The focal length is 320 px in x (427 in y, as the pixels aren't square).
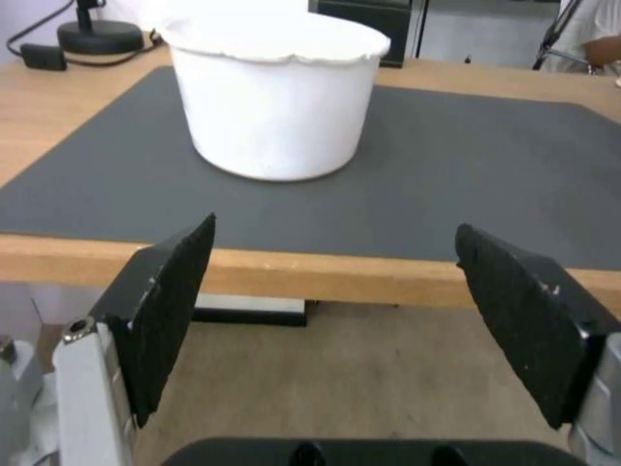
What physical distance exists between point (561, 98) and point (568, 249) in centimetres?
49.6

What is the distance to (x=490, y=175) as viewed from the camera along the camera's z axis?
1.129ft

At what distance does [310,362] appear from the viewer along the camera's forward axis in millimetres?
1093

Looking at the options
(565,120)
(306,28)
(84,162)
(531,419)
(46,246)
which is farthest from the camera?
(531,419)

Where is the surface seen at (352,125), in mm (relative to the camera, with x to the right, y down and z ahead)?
(40, -77, 298)

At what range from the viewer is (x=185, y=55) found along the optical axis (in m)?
0.252

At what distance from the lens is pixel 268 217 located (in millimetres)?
260

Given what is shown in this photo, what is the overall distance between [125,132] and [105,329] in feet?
1.072

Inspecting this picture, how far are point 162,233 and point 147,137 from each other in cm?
14.8

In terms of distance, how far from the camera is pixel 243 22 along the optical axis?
1.304ft

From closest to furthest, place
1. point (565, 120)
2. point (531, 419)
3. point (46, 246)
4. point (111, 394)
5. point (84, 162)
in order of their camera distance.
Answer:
point (111, 394), point (46, 246), point (84, 162), point (565, 120), point (531, 419)

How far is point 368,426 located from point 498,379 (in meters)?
0.512

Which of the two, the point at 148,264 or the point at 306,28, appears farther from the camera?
the point at 306,28

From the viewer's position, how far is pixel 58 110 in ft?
1.233

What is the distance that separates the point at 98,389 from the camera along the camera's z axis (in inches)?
2.50

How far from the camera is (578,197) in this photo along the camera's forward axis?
1.074 ft

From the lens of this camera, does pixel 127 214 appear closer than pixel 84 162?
Yes

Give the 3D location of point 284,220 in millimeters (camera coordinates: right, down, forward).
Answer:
(-21, -9, 259)

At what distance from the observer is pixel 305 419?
3.144ft

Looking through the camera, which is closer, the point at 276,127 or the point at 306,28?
the point at 276,127

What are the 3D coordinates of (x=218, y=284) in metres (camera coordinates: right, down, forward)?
(-0.066, 0.027, 0.232)

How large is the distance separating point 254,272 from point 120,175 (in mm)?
158

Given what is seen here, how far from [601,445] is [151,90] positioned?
51.1cm
